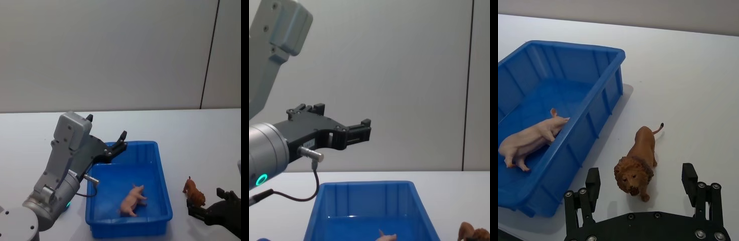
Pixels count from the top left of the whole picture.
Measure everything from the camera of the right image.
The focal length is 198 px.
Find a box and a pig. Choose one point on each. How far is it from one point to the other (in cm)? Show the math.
Box: pixel (596, 108), depth: about 24.9 cm
Pig: pixel (529, 140), depth: about 24.2 cm
Gap across the image: about 9.1 cm
Depth gap = 24.9 - 24.2 = 0.7 cm
Total distance = sqrt(gap across the image^2 + depth gap^2) = sqrt(9.1^2 + 0.7^2) = 9.1 cm
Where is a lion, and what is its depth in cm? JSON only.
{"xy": [638, 161], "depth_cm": 17.0}
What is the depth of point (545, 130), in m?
0.254
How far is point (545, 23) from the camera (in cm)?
56.0
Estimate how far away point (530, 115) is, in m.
0.309
